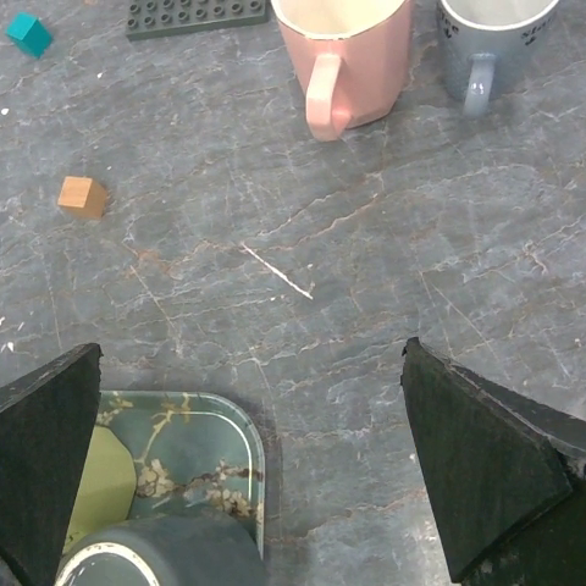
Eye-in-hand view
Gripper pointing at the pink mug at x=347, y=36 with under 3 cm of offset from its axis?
no
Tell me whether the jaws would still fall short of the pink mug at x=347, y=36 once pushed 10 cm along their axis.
yes
